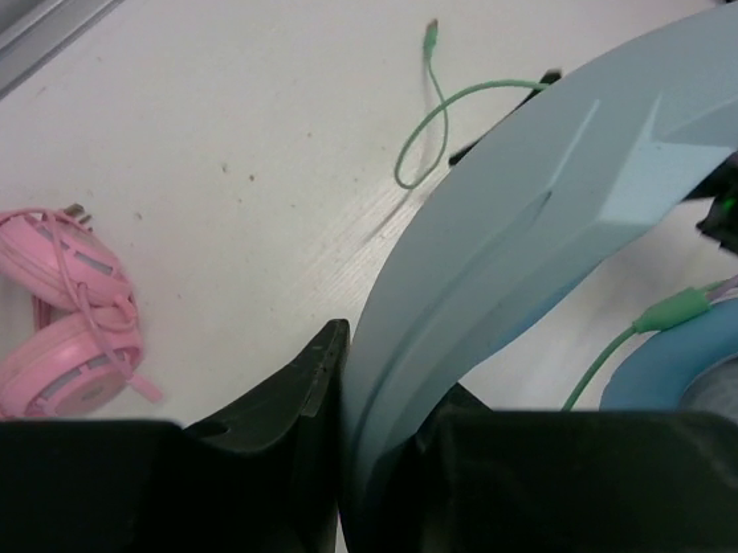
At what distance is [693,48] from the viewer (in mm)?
60

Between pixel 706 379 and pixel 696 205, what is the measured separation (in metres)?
0.476

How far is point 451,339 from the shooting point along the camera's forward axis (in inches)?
2.65

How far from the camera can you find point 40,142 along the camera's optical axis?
0.473 m

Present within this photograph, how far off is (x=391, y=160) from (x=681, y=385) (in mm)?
385

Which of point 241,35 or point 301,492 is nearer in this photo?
point 301,492

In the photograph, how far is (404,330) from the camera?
0.233ft

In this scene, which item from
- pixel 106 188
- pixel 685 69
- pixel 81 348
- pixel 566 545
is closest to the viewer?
pixel 566 545

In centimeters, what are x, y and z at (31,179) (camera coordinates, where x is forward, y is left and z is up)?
(46.9, 30.1, 8.7)

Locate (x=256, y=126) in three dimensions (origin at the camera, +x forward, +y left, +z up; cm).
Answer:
(49.9, 10.7, 14.4)

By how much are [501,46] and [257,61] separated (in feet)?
0.833

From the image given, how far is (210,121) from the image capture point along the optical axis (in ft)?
1.623

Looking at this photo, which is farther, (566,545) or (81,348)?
(81,348)

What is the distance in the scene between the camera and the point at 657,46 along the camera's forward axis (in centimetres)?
6.3

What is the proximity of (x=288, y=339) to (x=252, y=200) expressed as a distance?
13.5 cm

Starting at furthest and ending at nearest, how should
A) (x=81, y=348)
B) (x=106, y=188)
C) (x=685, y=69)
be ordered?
(x=106, y=188), (x=81, y=348), (x=685, y=69)

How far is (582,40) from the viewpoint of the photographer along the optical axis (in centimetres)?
55.6

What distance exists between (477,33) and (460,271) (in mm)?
549

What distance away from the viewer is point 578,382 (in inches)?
20.04

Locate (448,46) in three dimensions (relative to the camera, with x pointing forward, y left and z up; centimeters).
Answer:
(53.4, -8.3, 23.9)

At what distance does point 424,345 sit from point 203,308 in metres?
0.437

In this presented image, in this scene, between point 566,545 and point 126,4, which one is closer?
point 566,545

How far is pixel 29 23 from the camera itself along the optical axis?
0.498m
